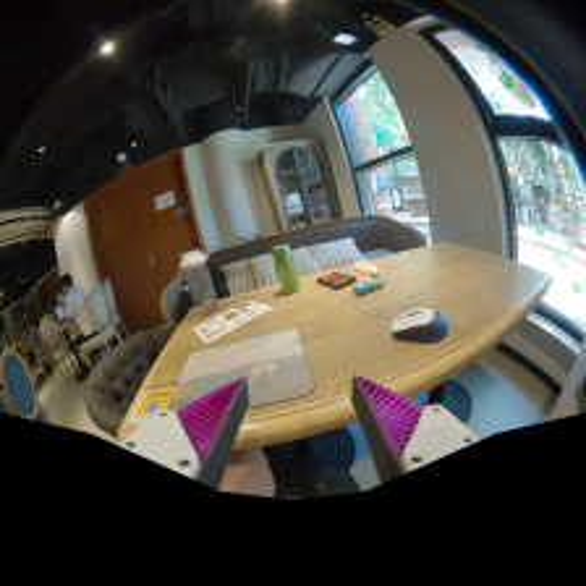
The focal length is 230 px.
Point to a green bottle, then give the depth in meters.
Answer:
(286, 268), 0.702 meters

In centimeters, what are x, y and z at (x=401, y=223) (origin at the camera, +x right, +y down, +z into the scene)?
(79.1, -50.3, 149.1)

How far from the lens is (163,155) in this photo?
8.399ft

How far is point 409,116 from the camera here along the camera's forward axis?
112.9 cm

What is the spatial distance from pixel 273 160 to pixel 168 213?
1663 mm

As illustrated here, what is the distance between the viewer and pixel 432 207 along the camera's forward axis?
4.462 feet

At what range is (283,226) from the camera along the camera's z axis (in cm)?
275.8

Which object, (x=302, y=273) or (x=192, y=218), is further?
(x=192, y=218)

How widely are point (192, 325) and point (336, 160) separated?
2.691m

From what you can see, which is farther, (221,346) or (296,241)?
(296,241)

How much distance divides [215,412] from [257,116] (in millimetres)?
3656

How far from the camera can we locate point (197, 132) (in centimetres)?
253.3

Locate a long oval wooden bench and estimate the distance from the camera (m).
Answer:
(351, 333), 0.431 m

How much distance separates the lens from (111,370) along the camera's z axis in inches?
23.50

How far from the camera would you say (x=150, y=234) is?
2808 millimetres

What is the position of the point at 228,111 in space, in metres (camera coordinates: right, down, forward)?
(-0.899, -2.528, 2.325)

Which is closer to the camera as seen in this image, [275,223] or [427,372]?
[427,372]

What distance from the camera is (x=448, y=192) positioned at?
1.156 metres

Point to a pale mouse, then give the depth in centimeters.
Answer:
[414,320], 35.4 centimeters

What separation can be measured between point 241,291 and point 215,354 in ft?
3.594
